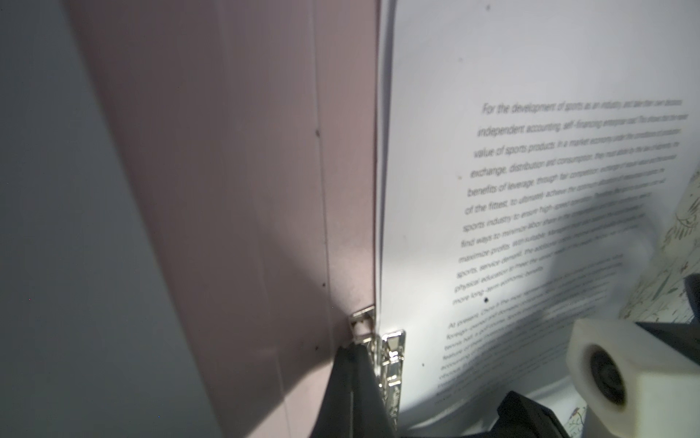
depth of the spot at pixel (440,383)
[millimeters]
125
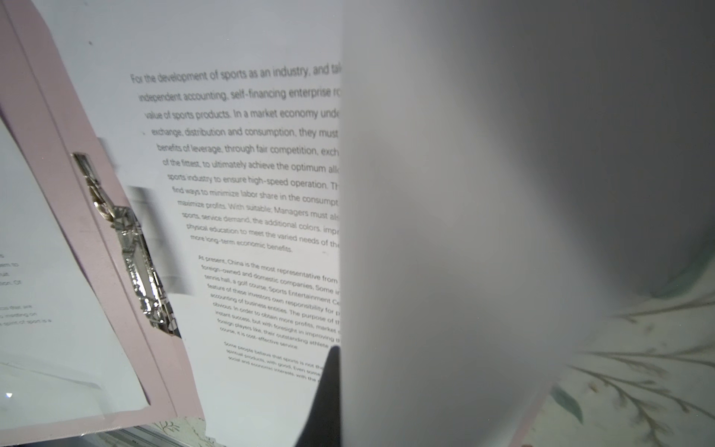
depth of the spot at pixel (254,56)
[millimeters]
90
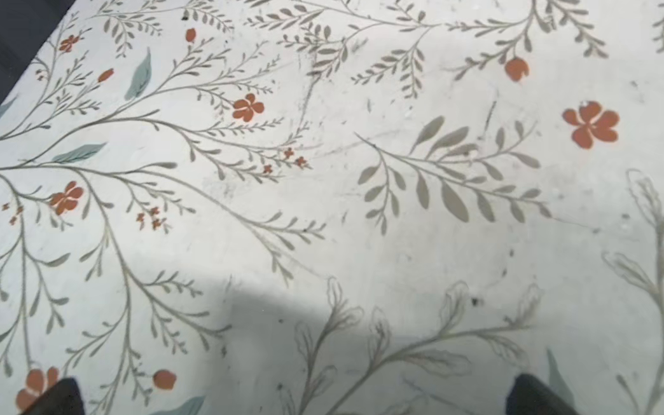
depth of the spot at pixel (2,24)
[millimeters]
259
